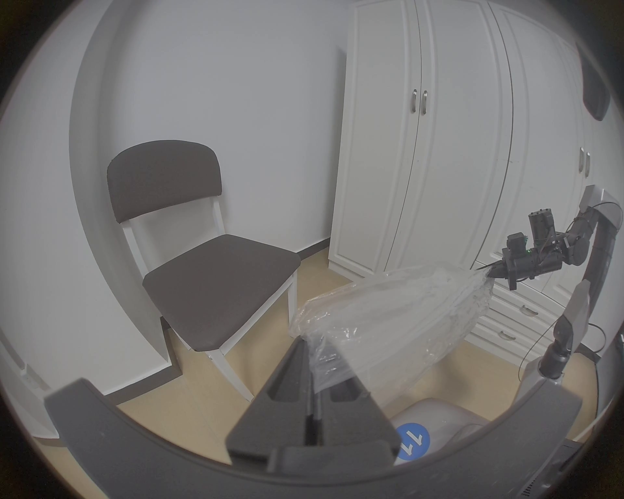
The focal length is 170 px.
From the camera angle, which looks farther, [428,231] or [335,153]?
[335,153]

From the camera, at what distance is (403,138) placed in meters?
0.60

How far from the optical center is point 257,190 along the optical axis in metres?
0.82

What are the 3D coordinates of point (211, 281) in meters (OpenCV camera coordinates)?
(-0.261, 0.080, 0.389)

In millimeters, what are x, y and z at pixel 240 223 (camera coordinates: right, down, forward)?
(-369, -138, 818)

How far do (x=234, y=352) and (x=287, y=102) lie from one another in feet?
4.06

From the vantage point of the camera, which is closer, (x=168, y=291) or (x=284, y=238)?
(x=168, y=291)

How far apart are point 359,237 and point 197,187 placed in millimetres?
826

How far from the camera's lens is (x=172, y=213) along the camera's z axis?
1.788ft

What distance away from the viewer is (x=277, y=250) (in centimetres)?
55.1

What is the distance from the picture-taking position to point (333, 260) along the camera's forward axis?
116.5cm

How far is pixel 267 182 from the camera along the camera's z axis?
0.84 m

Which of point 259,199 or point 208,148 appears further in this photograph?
point 259,199

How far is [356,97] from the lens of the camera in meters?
0.65

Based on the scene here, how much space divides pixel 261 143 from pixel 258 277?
668 mm

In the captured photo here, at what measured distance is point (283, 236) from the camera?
1092 millimetres

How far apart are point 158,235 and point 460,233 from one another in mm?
1255

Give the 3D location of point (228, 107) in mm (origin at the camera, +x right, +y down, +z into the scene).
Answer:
(-353, -601, 527)

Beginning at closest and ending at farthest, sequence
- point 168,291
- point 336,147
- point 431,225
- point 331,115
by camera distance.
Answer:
point 168,291, point 431,225, point 331,115, point 336,147

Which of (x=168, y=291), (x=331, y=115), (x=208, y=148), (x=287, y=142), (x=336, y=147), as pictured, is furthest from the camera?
(x=336, y=147)

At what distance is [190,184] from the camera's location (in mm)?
454

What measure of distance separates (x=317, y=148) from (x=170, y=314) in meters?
1.12

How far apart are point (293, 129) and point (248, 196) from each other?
45.2cm
